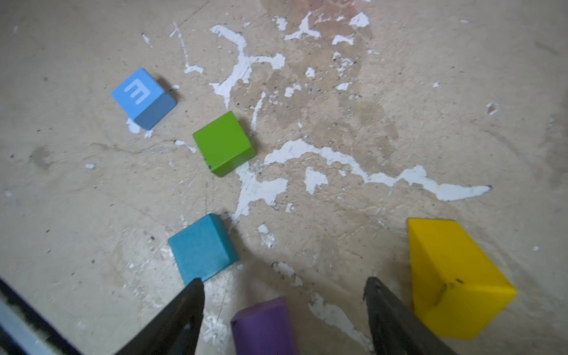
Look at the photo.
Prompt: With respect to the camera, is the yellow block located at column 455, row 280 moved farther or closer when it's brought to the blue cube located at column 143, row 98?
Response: Farther.

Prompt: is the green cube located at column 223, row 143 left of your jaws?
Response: Yep.

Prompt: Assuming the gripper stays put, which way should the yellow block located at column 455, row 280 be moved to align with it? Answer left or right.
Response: Left.

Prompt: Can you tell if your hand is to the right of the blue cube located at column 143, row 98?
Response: Yep.

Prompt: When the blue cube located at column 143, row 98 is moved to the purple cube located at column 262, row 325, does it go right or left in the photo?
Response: Right.

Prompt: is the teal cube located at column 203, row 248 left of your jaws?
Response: Yep.

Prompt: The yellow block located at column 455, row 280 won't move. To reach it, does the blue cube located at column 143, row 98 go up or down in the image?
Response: Down.

